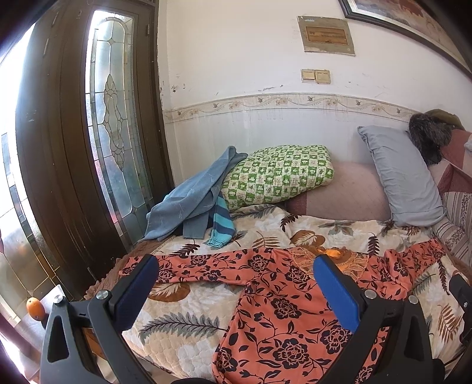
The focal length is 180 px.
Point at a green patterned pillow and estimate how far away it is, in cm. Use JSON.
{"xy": [274, 174], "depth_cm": 75.7}
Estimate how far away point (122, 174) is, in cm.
90.6
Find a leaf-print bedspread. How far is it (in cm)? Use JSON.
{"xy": [171, 333], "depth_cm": 32.5}
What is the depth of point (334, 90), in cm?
77.7
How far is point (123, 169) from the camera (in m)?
0.907
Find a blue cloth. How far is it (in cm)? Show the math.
Position in the image: (223, 229)
Edges: (213, 218), (233, 223)
Size in the image = √((233 - 213)² + (223 - 218)²) = 21 px
True size ≈ 8.3 cm
Distance = focal length · true size / size in the image = 180 · 8.3 / 21 = 71.1 cm
